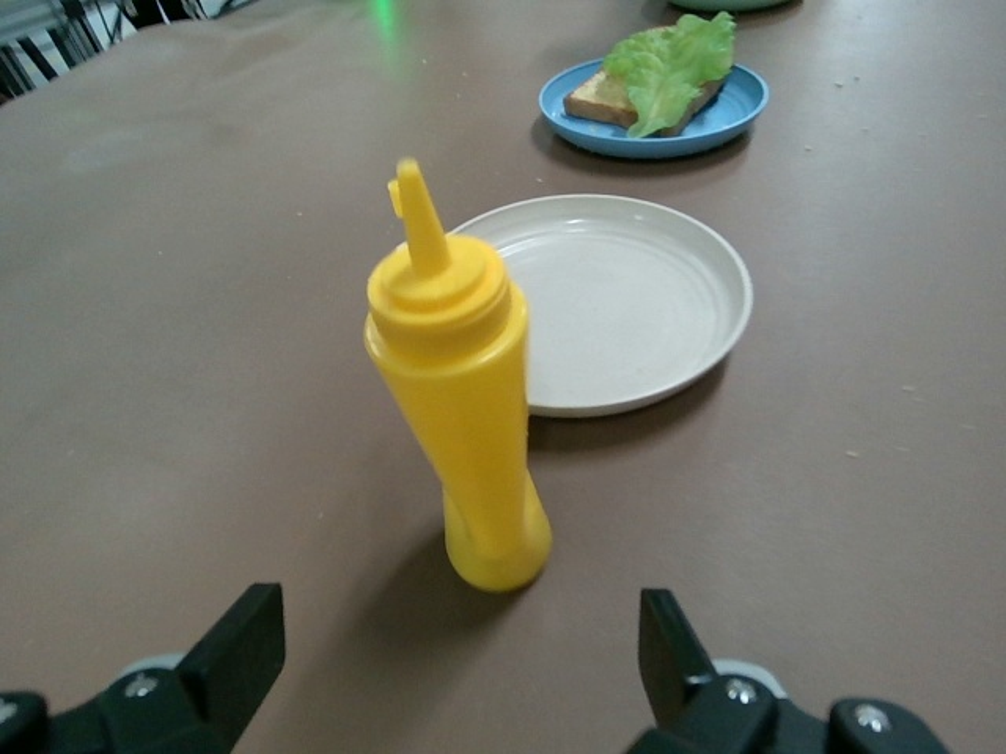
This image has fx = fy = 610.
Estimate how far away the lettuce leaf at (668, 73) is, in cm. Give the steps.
Real span ≈ 9.7 cm
Edge pixels: (626, 90), (733, 49)
Apparent span = √((733 - 626)² + (90 - 49)²) = 115 px
Depth = focal length · real span / apparent span = 610 · 9.7 / 115 = 51.5 cm
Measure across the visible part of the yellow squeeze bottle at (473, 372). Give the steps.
Real span ≈ 3.8 cm
Edge pixels: (385, 382), (526, 367)
Apparent span = √((526 - 385)² + (382 - 367)²) = 142 px
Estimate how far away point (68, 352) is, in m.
0.396
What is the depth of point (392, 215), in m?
0.477
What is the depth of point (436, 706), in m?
0.223
